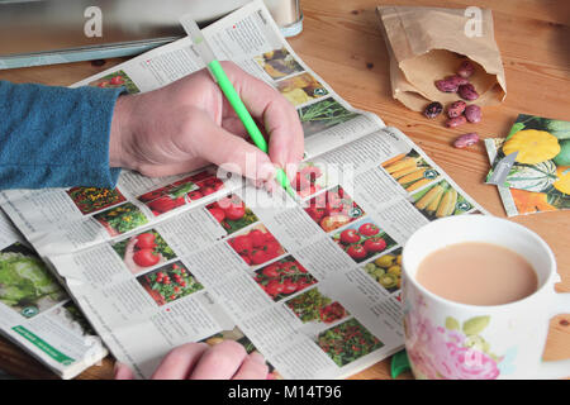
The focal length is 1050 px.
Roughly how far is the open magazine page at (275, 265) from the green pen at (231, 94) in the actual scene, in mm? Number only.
100

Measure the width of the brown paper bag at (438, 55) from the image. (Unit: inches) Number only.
3.1

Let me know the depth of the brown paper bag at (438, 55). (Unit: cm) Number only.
65.6

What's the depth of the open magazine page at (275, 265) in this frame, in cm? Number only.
55.3

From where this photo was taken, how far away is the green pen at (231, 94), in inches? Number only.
22.8

